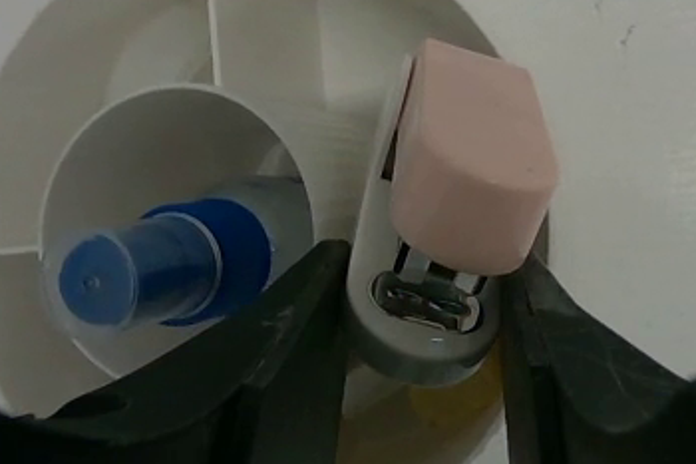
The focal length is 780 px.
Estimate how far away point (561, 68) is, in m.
0.25
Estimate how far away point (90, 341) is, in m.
0.15
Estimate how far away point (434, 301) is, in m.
0.12
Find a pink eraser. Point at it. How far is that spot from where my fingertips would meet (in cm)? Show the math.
Where the fingertips would meet: pixel (422, 257), depth ≈ 14.9 cm
Pink eraser: pixel (476, 166), depth ≈ 11.0 cm
Forward = object depth - fingertip depth = 11.0 - 14.9 = -3.9 cm
Right of the fingertips ≈ 0.9 cm
Down from the fingertips ≈ -1.7 cm
Distance = √(forward² + right² + down²) = √((-3.9)² + 0.9² + (-1.7)²) = 4.3 cm
